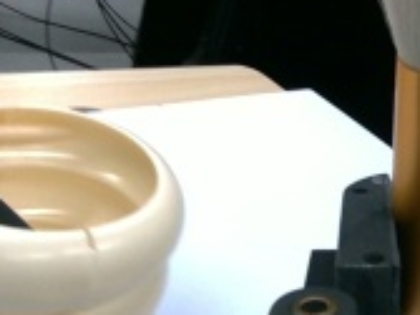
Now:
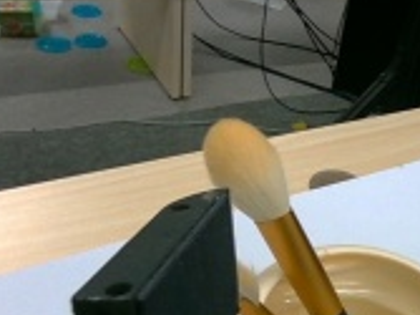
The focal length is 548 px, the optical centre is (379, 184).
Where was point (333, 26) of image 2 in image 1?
[135, 14]
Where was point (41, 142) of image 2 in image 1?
out of view
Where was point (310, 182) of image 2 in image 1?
hidden
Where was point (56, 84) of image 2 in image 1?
out of view
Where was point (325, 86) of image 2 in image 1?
hidden
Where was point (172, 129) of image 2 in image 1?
out of view
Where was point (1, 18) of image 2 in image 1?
out of view
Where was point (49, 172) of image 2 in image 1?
out of view
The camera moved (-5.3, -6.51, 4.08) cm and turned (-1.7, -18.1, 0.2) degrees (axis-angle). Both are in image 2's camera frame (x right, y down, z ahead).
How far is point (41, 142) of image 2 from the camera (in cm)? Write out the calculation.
Match in image 1: out of view, so can't triangulate
Depth ≈ 135.6 cm
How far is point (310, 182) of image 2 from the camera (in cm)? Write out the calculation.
Match in image 1: hidden, so can't triangulate
Depth ≈ 44.0 cm
